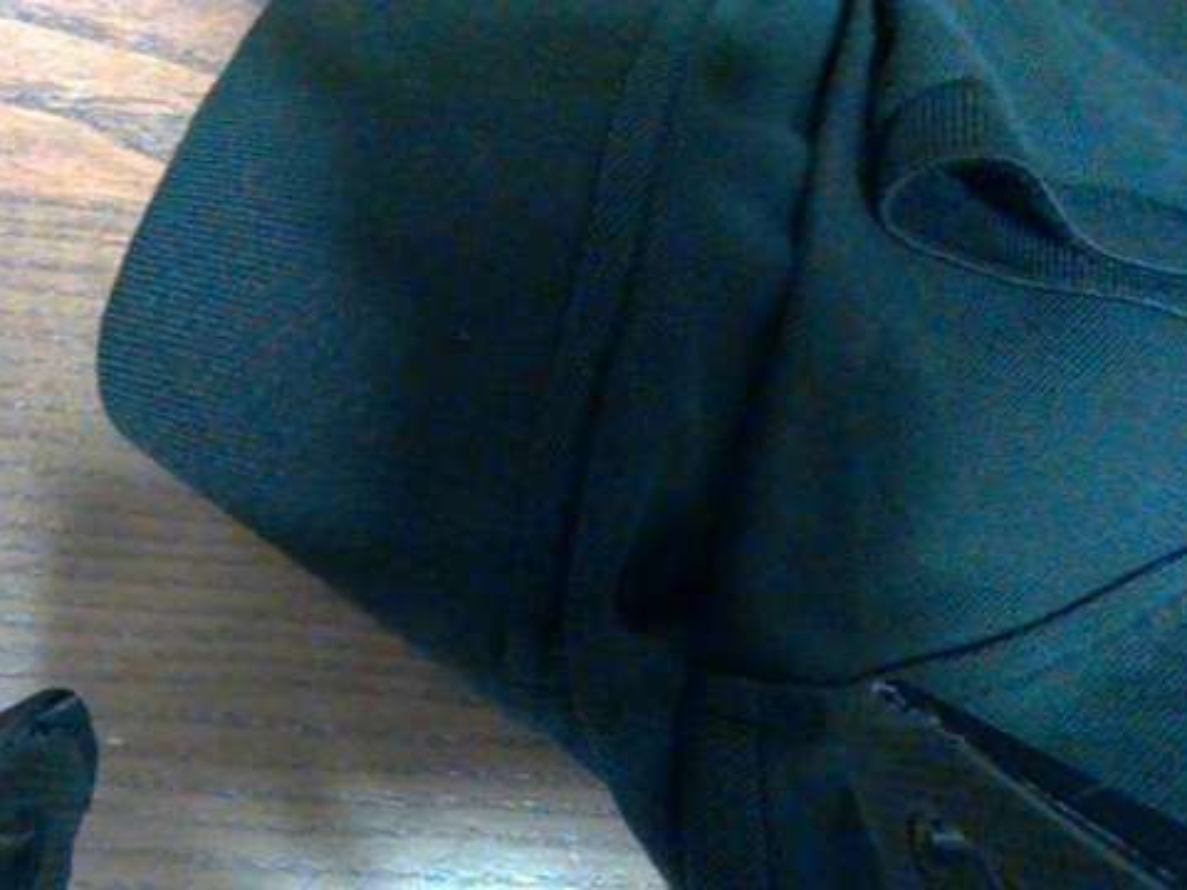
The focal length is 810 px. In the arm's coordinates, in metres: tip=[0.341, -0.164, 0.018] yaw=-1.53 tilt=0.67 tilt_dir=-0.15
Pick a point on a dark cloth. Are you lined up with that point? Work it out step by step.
Dark cloth: at (686, 322)
Spot straight below the gripper: (443, 704)
Offset right in the picture ≈ 0.030 m
Offset up in the picture ≈ 0.054 m
Picture right, in the arm's axes = (cos(yaw), sin(yaw)) = (cos(-1.53), sin(-1.53)) = (0.041, -0.999)
Picture up, in the arm's axes = (-sin(yaw), cos(yaw)) = (0.999, 0.041)
Move = offset right × picture right + offset up × picture up = 0.030 × (0.041, -0.999) + 0.054 × (0.999, 0.041) = (0.055, -0.028) m
Goal = tip + move = (0.341, -0.164) + (0.055, -0.028) = (0.396, -0.192) m
Length of the move = √(0.055² + (-0.028)²) = 0.062 m
Lined up (within 0.02 m)? 0.062 ≥ 0.02, so no
